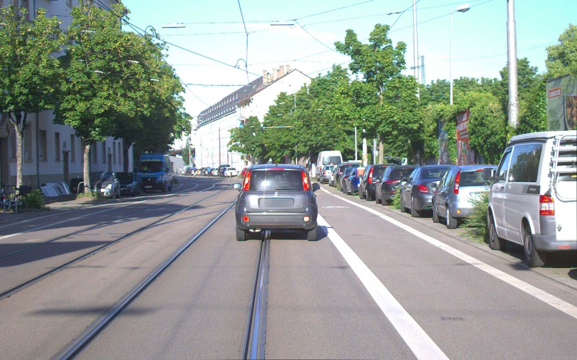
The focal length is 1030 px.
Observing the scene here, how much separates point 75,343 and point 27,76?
29991 millimetres

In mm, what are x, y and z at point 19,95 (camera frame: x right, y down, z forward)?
(-9839, -2961, 38018)

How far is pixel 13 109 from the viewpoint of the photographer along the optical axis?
38237mm

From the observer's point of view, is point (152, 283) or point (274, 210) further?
point (274, 210)

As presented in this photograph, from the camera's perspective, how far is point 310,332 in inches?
376

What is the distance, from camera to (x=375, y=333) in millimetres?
9397

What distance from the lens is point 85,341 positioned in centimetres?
906

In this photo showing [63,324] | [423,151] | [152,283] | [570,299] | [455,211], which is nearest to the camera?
[63,324]

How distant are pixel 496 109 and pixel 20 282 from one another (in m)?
24.9

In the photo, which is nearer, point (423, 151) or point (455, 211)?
point (455, 211)

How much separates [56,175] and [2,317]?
45.9 meters

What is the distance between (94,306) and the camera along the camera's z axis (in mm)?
11256

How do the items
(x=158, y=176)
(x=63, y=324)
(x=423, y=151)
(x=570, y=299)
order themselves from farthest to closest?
(x=158, y=176)
(x=423, y=151)
(x=570, y=299)
(x=63, y=324)

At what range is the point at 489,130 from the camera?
3685 centimetres

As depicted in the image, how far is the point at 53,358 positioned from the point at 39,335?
1.17 metres

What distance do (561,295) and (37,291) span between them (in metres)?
6.41

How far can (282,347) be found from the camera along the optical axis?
867 centimetres

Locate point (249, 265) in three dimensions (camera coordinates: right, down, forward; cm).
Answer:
(-56, 134, 1563)

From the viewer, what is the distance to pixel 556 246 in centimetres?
1427

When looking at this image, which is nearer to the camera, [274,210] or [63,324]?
[63,324]

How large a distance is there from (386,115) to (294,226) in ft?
93.4

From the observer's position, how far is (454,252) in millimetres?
18358

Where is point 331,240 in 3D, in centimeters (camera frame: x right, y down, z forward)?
(90, 129, 2086)
